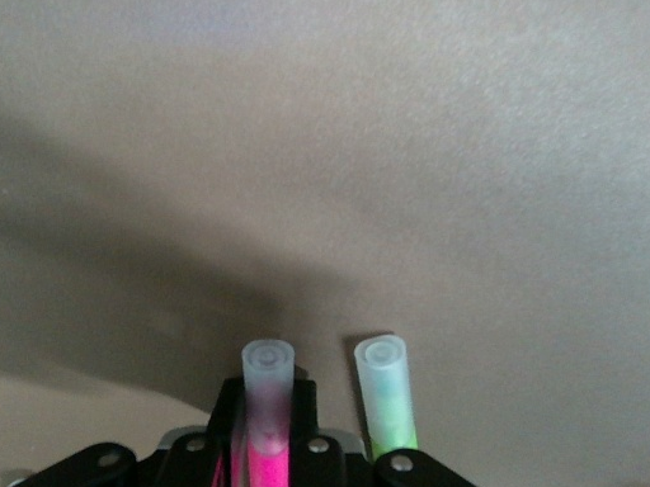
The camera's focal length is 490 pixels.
Answer this for the image: the surface at 34,4 closer to the camera than the surface at 150,277?
1) Yes 2) No
Answer: 1
how far between the surface at 551,208 and the surface at 645,324
1) 12.0 cm 2) 8.3 cm 3) 5.7 cm
Answer: 3
Give me the range from the camera to the surface at 362,381.
1) 15.2 cm 2) 6.5 cm 3) 4.2 cm 4) 9.9 cm
Answer: 1
